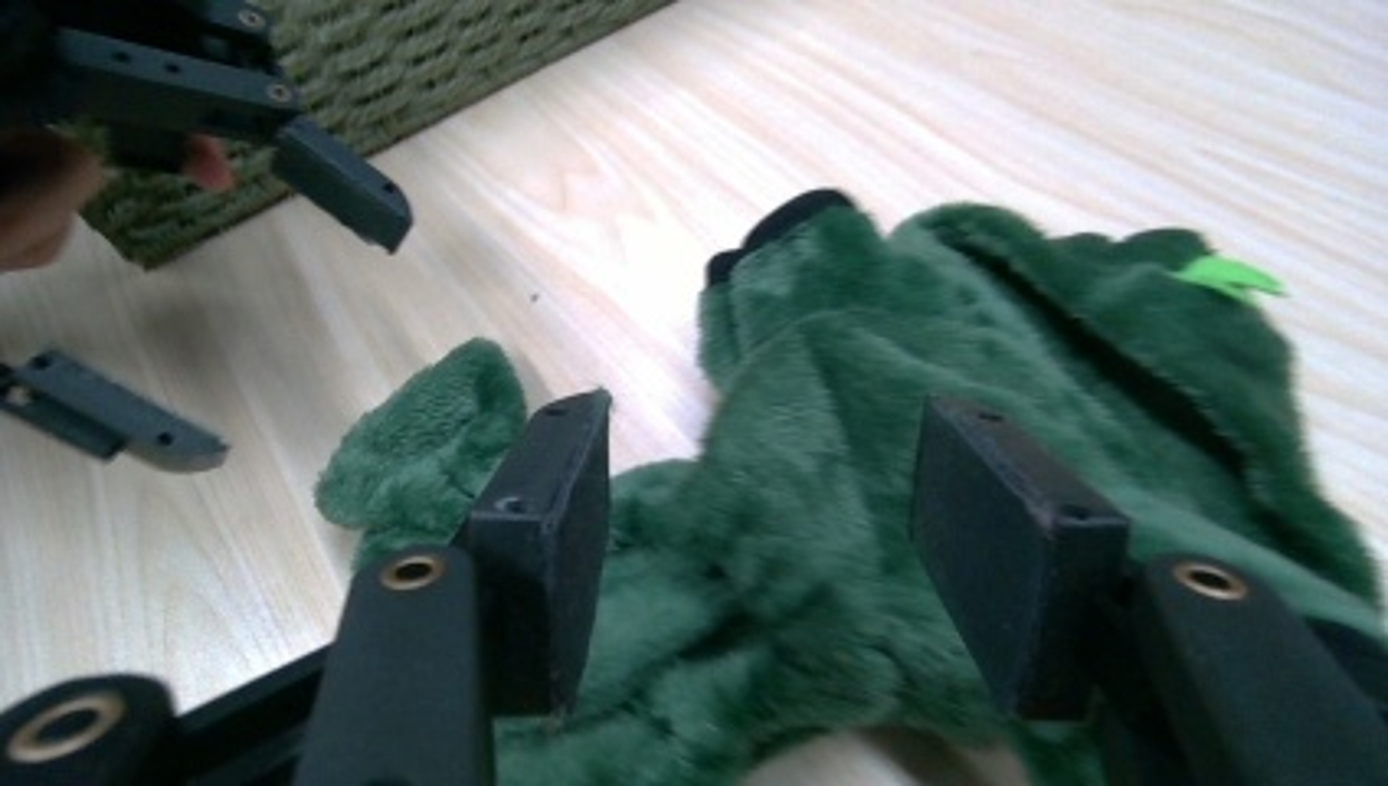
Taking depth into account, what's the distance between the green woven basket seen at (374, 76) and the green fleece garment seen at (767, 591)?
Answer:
approx 10.5 inches
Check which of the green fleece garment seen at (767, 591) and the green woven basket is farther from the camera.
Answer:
It would be the green woven basket.
